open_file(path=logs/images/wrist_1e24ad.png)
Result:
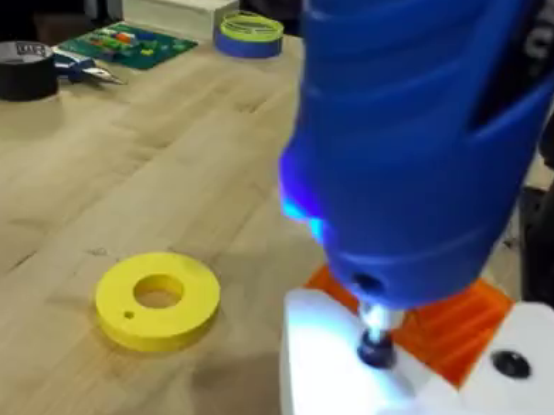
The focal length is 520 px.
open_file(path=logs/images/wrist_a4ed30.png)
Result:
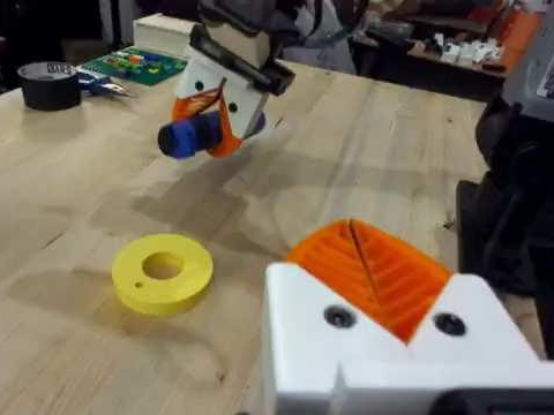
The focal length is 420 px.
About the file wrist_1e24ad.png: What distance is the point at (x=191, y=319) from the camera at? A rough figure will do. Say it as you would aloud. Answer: Fourteen inches
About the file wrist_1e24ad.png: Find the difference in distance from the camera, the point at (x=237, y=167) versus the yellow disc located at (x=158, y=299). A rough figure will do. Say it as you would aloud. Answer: Seven inches
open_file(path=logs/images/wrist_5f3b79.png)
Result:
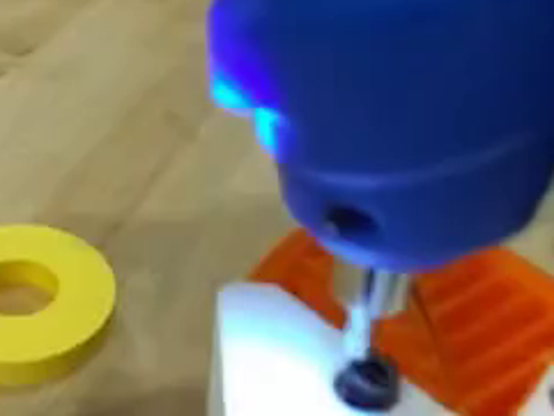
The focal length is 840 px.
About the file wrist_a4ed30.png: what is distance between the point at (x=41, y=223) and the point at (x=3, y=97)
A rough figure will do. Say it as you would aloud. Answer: Fourteen inches
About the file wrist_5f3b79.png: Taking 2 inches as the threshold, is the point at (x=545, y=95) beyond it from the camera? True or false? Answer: True
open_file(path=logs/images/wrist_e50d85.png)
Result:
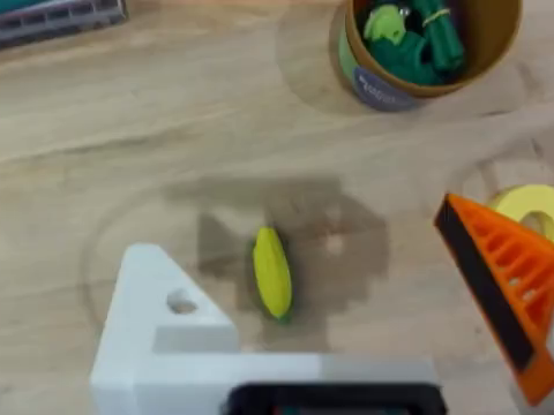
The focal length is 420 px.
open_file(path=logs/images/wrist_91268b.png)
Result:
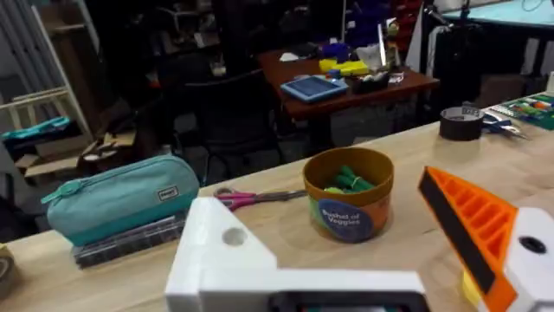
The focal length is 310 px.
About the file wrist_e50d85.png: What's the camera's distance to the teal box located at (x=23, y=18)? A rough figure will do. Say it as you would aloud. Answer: Sixteen inches
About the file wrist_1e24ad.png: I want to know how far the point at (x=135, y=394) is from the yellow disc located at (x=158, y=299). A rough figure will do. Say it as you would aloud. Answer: Three inches
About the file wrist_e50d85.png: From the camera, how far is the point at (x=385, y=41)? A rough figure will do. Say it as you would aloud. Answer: Seventeen inches
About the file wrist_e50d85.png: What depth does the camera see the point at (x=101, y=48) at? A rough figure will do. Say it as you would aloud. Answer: Eighteen inches
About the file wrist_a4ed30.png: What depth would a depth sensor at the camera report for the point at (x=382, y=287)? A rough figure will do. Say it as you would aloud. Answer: Five inches
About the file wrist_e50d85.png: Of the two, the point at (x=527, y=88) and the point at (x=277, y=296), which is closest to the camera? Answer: The point at (x=277, y=296)
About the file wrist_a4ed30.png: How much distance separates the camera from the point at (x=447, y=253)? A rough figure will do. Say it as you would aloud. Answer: Eighteen inches
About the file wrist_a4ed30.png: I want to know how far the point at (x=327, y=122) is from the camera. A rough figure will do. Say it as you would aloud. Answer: Twenty-eight inches
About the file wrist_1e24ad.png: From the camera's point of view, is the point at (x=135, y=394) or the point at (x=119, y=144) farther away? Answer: The point at (x=119, y=144)
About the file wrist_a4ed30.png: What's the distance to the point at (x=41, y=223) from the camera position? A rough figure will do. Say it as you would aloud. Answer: Sixteen inches
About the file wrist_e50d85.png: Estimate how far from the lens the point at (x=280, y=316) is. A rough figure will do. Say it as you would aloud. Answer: Sixteen inches
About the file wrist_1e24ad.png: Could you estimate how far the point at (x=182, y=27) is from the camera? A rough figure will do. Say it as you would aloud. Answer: Thirty-six inches
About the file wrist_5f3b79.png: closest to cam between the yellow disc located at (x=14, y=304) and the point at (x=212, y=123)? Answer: The yellow disc located at (x=14, y=304)
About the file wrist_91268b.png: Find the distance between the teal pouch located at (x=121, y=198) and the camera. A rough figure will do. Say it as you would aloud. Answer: Twenty-one inches
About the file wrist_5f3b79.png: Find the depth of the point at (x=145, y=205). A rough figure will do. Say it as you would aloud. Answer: Eighteen inches
